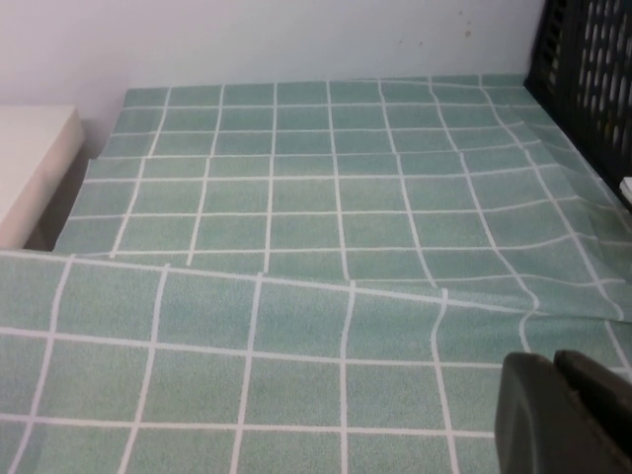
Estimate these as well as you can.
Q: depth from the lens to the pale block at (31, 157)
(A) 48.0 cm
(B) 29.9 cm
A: A
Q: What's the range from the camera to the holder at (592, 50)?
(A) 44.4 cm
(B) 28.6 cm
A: A
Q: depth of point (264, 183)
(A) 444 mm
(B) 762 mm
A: A
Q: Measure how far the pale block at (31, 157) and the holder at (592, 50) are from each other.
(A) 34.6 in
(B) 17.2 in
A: B
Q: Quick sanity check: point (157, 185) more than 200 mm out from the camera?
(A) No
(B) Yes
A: B
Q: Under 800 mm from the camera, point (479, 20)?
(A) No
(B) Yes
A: B
